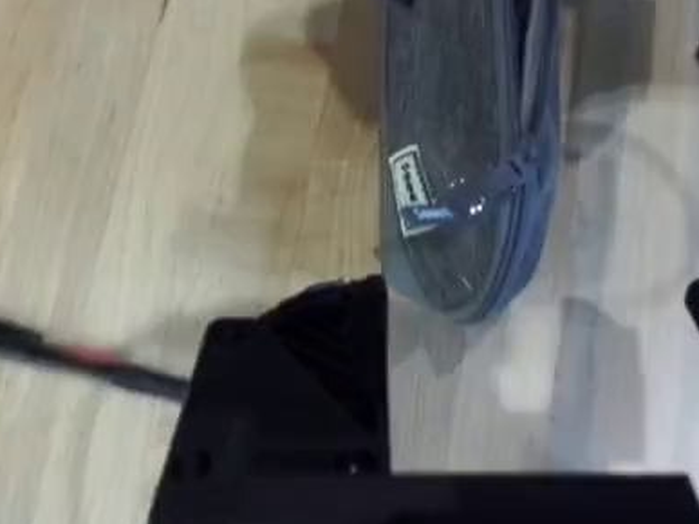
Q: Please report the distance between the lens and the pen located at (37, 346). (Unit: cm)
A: 31.5 cm
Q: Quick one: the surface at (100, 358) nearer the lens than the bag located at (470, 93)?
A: no
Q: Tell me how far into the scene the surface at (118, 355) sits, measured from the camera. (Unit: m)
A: 0.319 m
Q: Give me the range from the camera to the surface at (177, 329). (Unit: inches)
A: 12.6 in
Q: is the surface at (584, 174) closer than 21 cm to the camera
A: no
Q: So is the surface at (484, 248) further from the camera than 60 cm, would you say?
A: no
